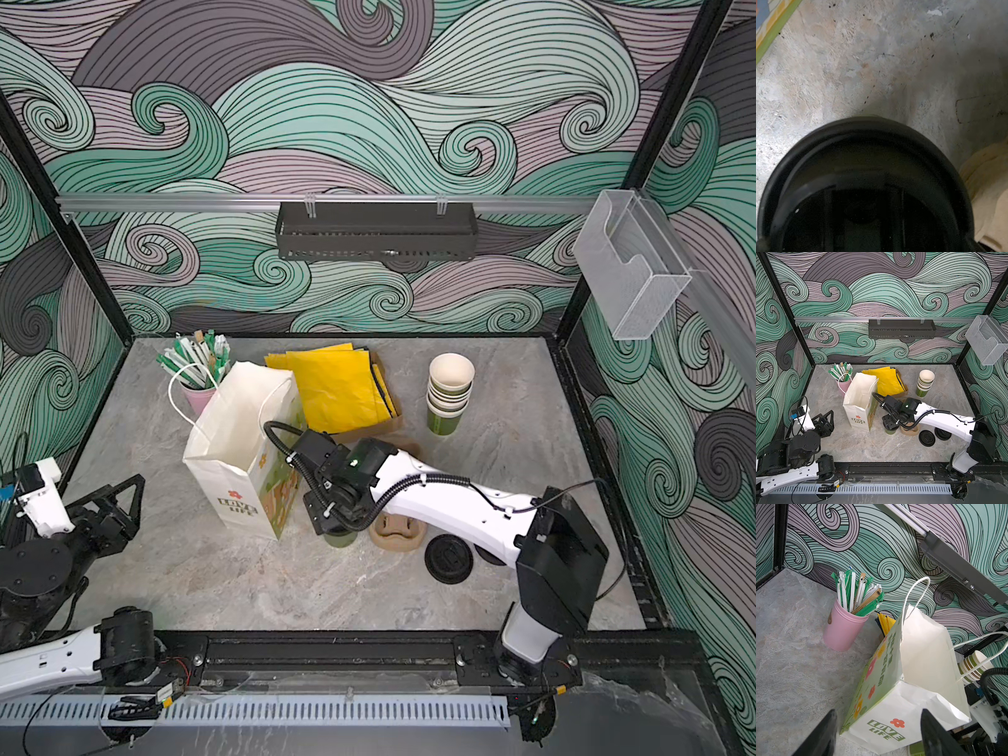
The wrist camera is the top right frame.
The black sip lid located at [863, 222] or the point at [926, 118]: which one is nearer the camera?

the black sip lid located at [863, 222]

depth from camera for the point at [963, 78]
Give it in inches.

about 8.0 in

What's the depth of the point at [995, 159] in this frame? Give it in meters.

about 0.157 m

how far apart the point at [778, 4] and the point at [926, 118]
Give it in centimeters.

about 13.7 cm

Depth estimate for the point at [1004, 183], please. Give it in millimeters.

about 143 mm

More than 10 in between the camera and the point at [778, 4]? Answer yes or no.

no

